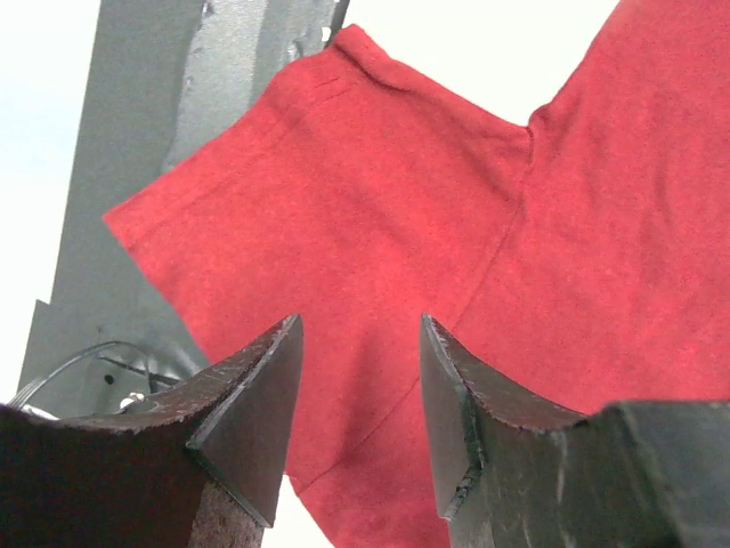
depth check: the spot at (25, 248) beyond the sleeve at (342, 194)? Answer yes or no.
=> Yes.
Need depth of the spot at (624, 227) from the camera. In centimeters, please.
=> Depth: 20.5 cm.
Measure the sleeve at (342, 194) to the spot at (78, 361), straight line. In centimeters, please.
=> 18.0 cm or so.
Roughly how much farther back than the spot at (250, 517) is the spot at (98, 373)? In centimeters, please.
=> It's 16.2 cm farther away.
